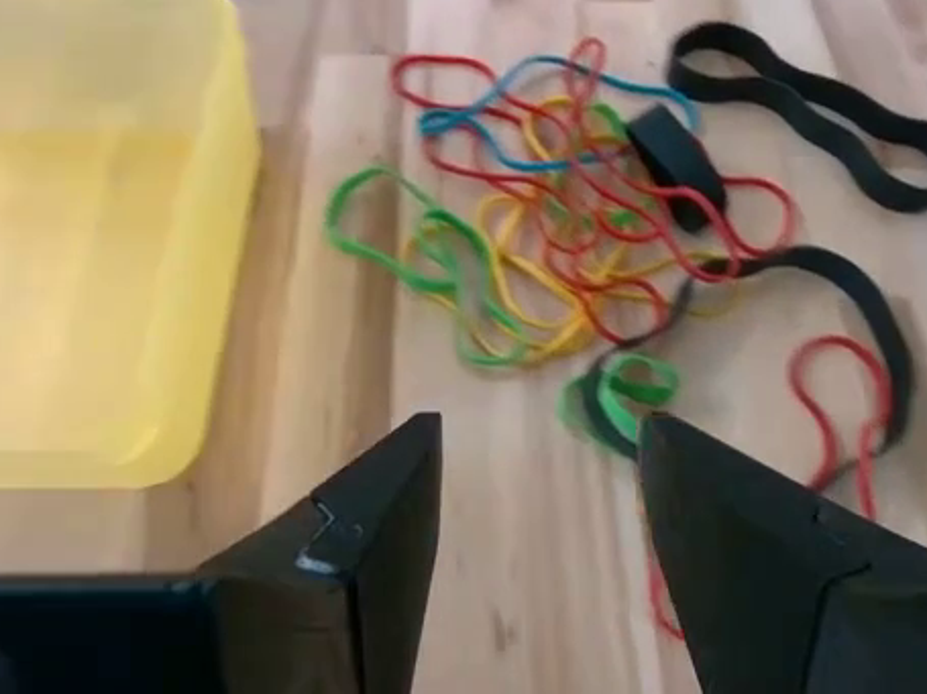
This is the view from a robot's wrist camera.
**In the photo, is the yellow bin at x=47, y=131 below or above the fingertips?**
above

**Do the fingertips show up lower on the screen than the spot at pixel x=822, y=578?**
no

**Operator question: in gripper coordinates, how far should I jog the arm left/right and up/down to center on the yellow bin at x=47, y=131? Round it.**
22 centimeters left and 4 centimeters up

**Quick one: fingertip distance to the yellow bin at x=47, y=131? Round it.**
~31 centimeters

